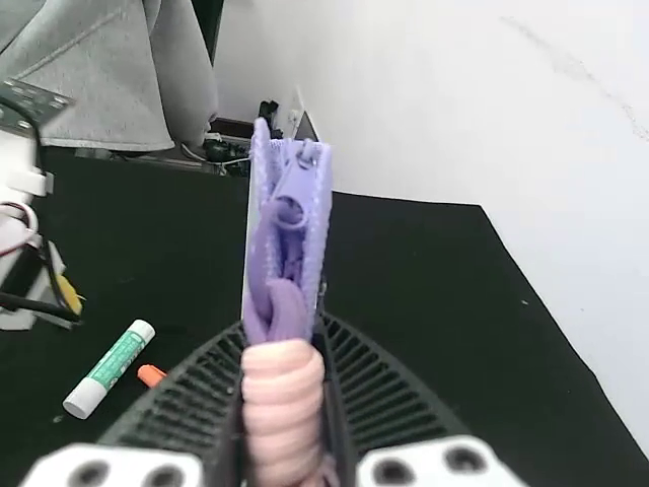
[request] At what distance from the camera does the spot at pixel x=545, y=397 appear?
A: 18.5 inches
B: 12.6 inches
[reply] A: 18.5 inches
[request] I'd like the distance from the camera to the spot at pixel x=567, y=253.
A: 20.3 inches
B: 10.1 inches
[reply] A: 20.3 inches
[request] From this vantage point, how far off is the spot at pixel x=425, y=131?
A: 29.9 inches
B: 6.8 inches
C: 62.8 inches
D: 14.3 inches
[reply] A: 29.9 inches
[request] Would you say the spot at pixel x=376, y=76 is behind the spot at pixel x=297, y=82, depth-wise, from the camera's view?
A: No
B: Yes
[reply] A: No
[request] Is the spot at pixel x=538, y=385 set back farther from the camera than the spot at pixel x=153, y=24?
A: No
B: Yes
[reply] A: No
